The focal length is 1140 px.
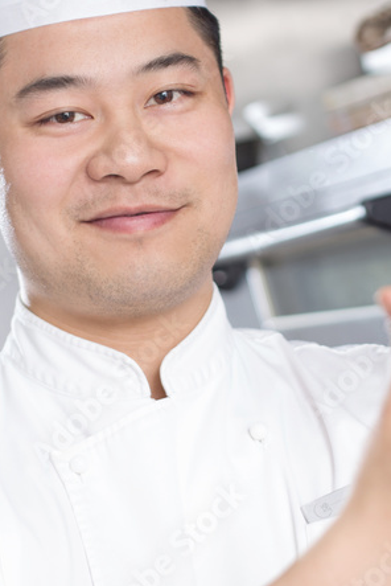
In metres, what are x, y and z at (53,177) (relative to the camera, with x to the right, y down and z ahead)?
(-0.12, -0.10, 1.01)

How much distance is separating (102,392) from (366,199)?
22.2 inches

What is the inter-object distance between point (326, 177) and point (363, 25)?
1.60ft

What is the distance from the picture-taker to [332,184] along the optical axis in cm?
156

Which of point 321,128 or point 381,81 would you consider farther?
point 321,128

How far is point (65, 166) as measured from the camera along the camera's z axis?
3.31 ft

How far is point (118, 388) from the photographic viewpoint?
41.7 inches

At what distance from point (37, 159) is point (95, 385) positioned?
21 centimetres

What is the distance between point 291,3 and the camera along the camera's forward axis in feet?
7.31

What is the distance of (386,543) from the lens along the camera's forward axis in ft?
1.82

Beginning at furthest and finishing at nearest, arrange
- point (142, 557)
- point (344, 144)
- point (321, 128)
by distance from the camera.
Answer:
point (321, 128) > point (344, 144) > point (142, 557)

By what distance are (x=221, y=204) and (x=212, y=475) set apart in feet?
0.82

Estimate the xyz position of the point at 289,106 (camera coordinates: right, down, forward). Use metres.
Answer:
(0.18, -0.36, 2.26)

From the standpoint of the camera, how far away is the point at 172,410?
105 centimetres

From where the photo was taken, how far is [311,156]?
160cm

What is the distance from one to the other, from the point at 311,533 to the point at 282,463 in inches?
3.0

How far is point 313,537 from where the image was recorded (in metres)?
1.03

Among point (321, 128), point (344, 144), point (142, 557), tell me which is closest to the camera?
point (142, 557)

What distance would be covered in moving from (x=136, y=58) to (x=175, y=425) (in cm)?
33

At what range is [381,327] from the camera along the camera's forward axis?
162 cm

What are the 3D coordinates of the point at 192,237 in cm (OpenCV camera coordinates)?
(0, -5, 103)

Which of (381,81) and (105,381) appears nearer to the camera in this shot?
(105,381)

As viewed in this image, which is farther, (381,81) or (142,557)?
(381,81)
